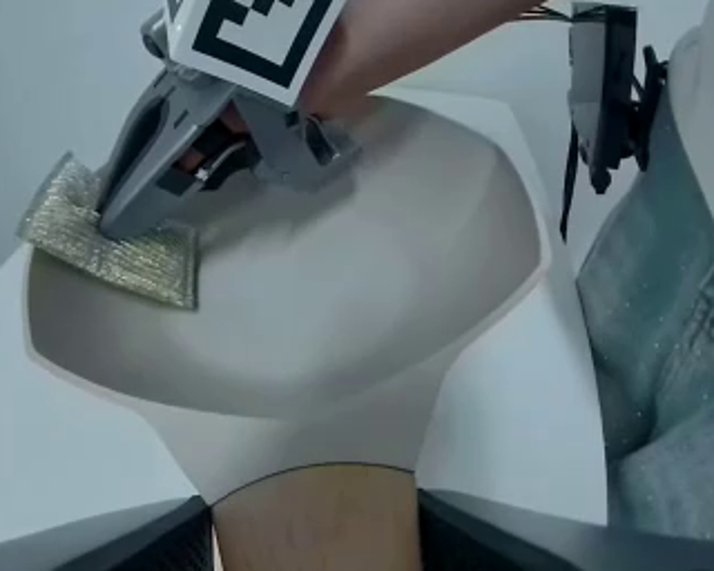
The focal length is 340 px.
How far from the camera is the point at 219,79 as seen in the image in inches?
5.75

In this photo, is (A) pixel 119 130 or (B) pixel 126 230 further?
(A) pixel 119 130

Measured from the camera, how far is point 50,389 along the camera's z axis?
0.646ft

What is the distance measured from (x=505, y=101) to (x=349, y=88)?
54.0 cm

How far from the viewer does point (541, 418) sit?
18.9 centimetres

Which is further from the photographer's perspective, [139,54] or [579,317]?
[139,54]

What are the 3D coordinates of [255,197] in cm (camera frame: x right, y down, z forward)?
(-7.7, -7.0, 25.4)

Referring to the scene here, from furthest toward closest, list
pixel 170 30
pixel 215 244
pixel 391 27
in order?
1. pixel 215 244
2. pixel 391 27
3. pixel 170 30

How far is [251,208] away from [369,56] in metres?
0.136

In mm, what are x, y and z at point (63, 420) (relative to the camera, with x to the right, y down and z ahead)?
(-218, 97, 182)

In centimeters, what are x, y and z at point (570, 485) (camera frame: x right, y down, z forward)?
(12.6, 10.8, 16.0)

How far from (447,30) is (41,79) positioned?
1071 millimetres

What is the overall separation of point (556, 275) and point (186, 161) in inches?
11.10

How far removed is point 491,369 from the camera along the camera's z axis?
0.211m

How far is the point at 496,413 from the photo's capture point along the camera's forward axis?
0.627 ft

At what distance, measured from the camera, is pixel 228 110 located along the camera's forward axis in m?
0.165

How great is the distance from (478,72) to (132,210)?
627mm

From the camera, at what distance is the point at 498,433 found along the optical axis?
0.183 m

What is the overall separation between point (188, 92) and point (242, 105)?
3.9 cm

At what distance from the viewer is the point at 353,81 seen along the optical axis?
0.615 ft

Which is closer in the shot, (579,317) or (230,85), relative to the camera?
(230,85)

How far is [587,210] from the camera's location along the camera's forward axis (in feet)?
2.446

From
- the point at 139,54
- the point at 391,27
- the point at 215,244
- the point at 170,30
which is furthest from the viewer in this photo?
the point at 139,54
